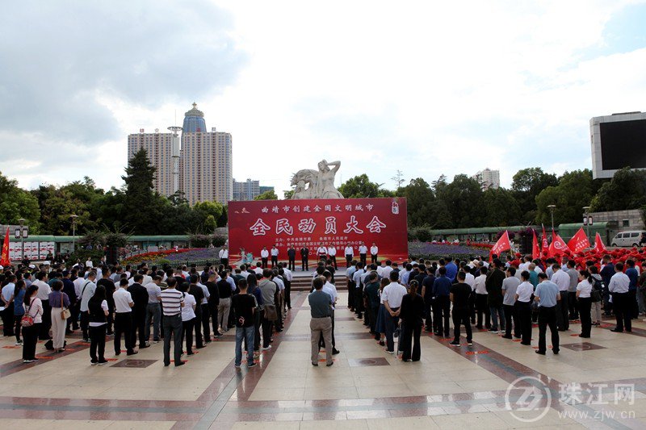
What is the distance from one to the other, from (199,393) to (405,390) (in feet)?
9.07

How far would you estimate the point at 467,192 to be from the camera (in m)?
47.0

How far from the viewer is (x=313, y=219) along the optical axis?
2386 centimetres

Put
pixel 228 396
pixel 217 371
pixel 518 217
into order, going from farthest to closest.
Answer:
1. pixel 518 217
2. pixel 217 371
3. pixel 228 396

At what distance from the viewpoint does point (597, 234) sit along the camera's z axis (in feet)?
47.3

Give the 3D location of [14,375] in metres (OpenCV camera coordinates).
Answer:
(-4.88, 2.54, 6.50)

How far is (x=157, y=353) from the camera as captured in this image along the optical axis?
25.6ft

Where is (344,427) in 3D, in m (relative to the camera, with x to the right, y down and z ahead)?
(0.23, 2.27, 4.40)

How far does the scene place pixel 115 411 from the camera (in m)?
4.96

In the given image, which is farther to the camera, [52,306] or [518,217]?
[518,217]

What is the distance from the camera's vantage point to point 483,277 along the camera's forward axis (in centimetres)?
905

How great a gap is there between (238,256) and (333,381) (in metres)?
17.9

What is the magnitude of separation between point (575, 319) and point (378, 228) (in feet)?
46.4

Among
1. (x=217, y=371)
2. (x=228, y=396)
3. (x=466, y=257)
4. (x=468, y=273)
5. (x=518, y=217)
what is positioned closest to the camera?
(x=228, y=396)

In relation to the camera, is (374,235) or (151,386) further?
(374,235)

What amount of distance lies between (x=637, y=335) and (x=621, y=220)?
32.1m

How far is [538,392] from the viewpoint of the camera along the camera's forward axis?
523 cm

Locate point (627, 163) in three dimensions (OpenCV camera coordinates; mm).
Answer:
(29813, -5054, 40281)

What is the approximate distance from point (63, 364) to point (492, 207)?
4520 centimetres

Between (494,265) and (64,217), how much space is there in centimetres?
4480

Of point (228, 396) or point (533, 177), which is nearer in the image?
point (228, 396)

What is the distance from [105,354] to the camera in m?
7.81

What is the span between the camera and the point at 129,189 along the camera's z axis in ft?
143
